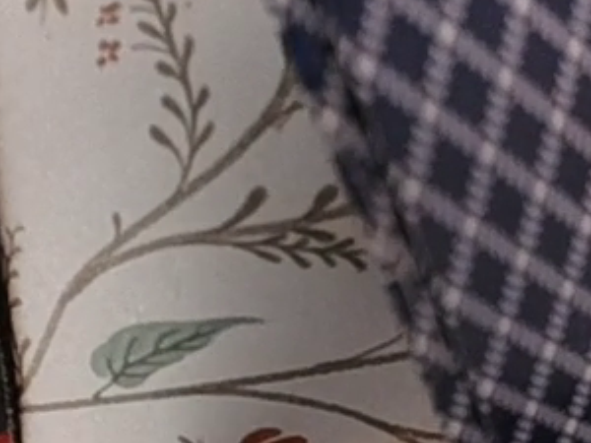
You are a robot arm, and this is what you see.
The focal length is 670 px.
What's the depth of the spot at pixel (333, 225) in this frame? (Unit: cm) 7 cm.
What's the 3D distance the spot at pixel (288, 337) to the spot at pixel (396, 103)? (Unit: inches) 2 in.
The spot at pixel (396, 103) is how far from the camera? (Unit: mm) 30 mm.
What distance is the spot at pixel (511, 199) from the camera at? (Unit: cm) 3 cm.
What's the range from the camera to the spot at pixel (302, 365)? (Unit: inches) 3 in.
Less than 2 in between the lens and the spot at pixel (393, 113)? Yes.
